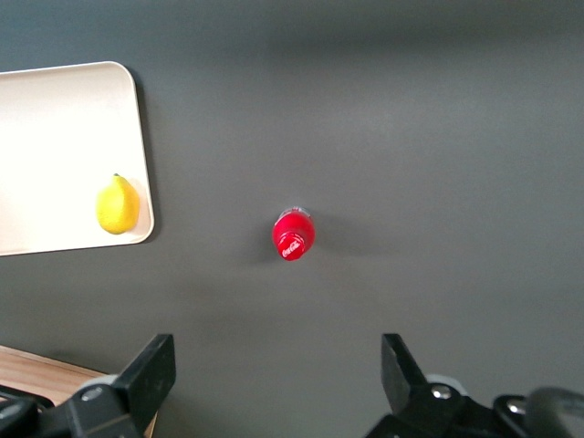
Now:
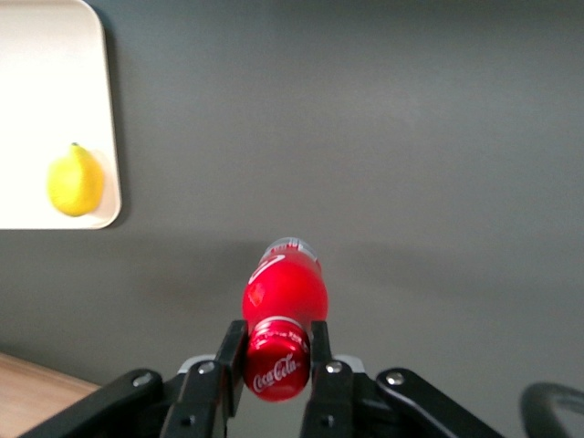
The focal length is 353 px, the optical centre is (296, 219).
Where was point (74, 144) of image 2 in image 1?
[115, 175]
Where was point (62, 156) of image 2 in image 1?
[107, 185]
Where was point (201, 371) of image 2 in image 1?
on the gripper
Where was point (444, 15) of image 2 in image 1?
[403, 47]
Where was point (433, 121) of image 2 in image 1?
[405, 131]
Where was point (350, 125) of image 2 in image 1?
[337, 140]
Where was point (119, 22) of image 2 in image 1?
[147, 76]
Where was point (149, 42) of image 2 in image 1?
[171, 89]
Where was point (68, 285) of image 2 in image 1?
[113, 293]
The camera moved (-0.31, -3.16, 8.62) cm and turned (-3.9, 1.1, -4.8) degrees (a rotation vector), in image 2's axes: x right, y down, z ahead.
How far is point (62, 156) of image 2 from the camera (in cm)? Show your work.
Same point in image 1: (107, 185)
Lens distortion: small
Without the rotation = (107, 185) rotated by (3.9, -1.1, 4.8) degrees = (101, 144)
Shift in x = 101 - 62 = 39 px
Pixels from centre = 101 - 296 = -195 px
Depth = (focal length * move right - pixels from centre * move ahead) / shift = (353 * (-0.31) - (-195) * 8.62) / 39 = (-109.43 - (-1680.9)) / 39 = 1571.47 / 39 = 40.3 cm
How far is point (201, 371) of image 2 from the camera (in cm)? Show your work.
Same point in image 1: it moves with the camera, so can't triangulate
Depth ~ 10.9 cm
